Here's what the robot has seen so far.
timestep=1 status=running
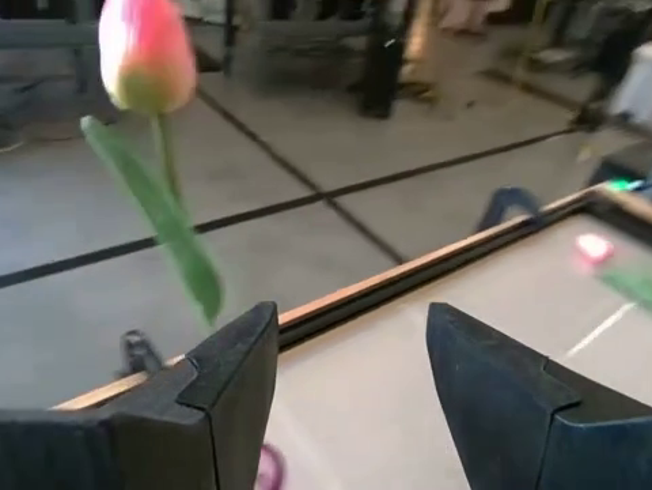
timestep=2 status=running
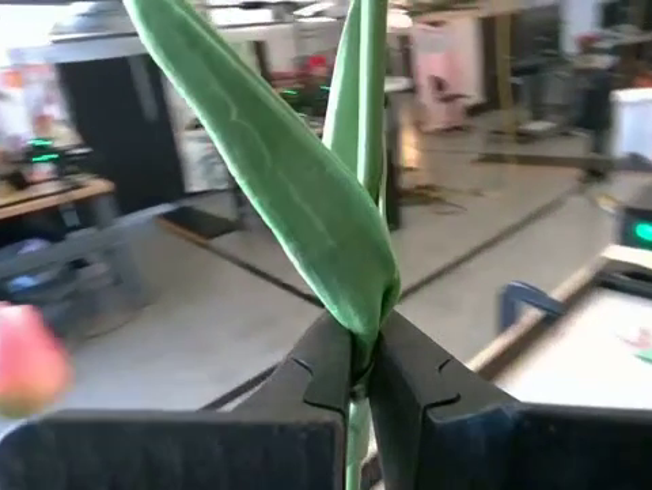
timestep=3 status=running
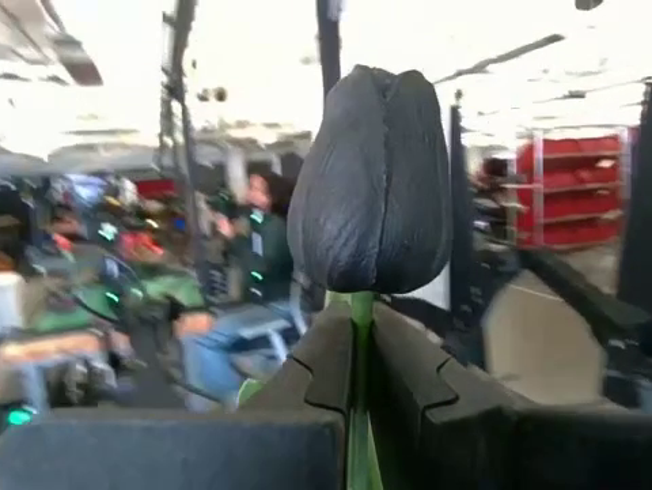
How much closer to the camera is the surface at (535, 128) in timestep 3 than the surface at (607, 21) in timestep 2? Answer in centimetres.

86 centimetres

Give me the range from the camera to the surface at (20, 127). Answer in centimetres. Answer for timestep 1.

Roughly 252 centimetres

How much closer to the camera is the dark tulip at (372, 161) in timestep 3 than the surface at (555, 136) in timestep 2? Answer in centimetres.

487 centimetres

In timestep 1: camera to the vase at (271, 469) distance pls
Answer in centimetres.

Roughly 34 centimetres

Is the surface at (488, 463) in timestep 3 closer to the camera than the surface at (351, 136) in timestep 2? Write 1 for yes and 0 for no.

1

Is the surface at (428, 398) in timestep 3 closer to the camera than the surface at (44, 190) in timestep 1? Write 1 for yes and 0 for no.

1

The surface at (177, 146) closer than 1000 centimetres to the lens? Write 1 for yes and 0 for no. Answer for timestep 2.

1

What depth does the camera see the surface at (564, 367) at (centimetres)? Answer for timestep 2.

Roughly 57 centimetres

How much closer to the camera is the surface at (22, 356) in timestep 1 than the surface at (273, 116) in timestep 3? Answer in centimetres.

234 centimetres

